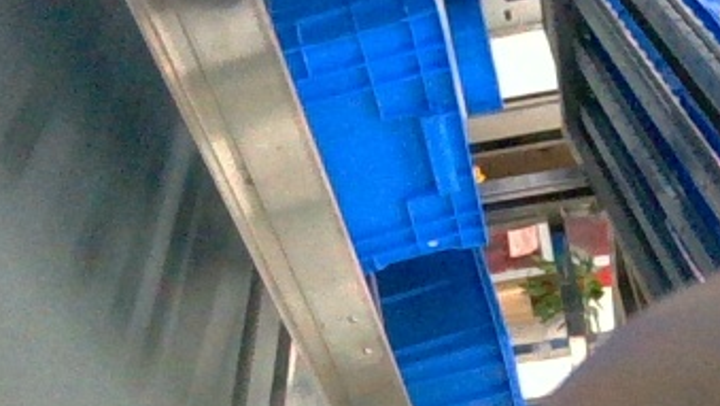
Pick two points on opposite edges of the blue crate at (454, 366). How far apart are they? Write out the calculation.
Actual span ≈ 14.6 cm
Edge pixels: (406, 382), (510, 349)
Span in pixels = √((510 − 406)² + (382 − 349)²) = 109 px
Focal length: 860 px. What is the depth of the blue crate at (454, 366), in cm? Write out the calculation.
Distance = focal length × actual span / span in pixels = 860 × 14.6 / 109 = 115.2 cm
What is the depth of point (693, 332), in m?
0.091
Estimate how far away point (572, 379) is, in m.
0.101
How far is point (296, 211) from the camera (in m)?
0.886
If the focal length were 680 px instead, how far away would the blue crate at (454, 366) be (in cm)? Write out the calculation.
Distance = focal length × actual span / span in pixels = 680 × 14.6 / 109 = 91.1 cm
